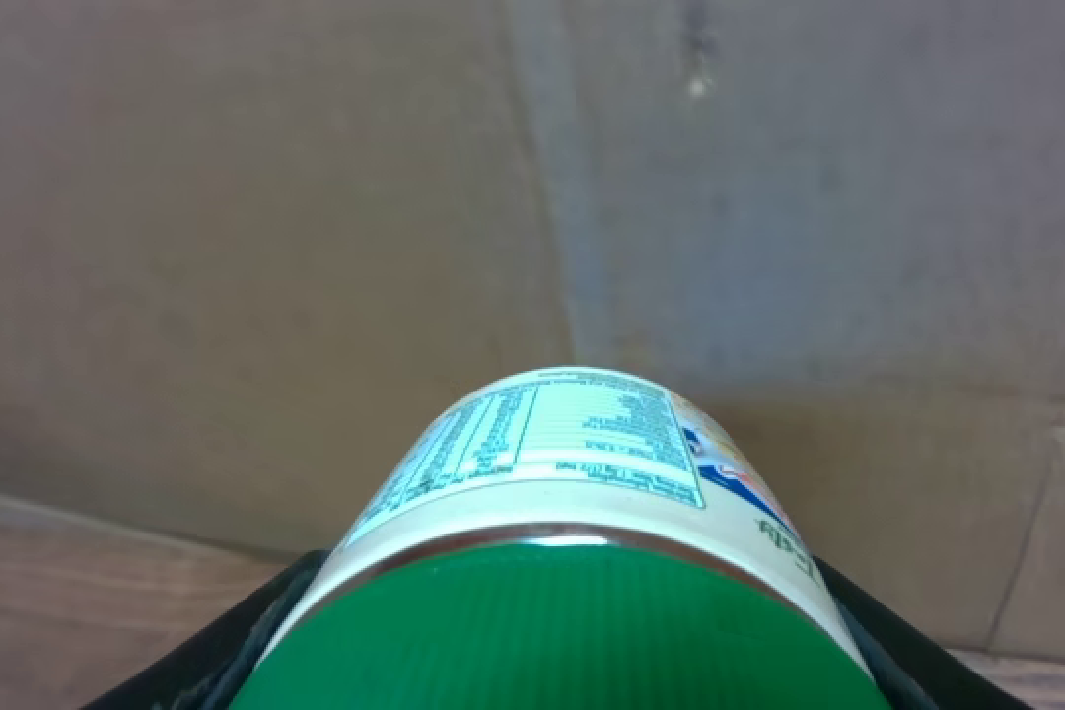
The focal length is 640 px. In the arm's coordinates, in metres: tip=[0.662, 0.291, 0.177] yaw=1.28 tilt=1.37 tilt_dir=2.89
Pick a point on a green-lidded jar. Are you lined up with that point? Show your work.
Green-lidded jar: pixel (600, 584)
Where the gripper would land if lowered vertically: (568, 587)
Error right in the image ≈ 0.009 m
Error up in the image ≈ -0.019 m
Image right, in the arm's axes = (cos(yaw), sin(yaw)) = (cos(1.28), sin(1.28)) = (0.287, 0.958)
Image up, in the arm's axes = (-sin(yaw), cos(yaw)) = (-0.958, 0.287)
Move = error right × image right + error up × image up = 0.009 × (0.287, 0.958) + (-0.019) × (-0.958, 0.287) = (0.021, 0.003) m
Target = tip + move = (0.662, 0.291) + (0.021, 0.003) = (0.683, 0.294) m
Distance to move = √(0.021² + 0.003²) = 0.021 m
Lined up (within 0.02 m)? 0.021 ≥ 0.02, so no
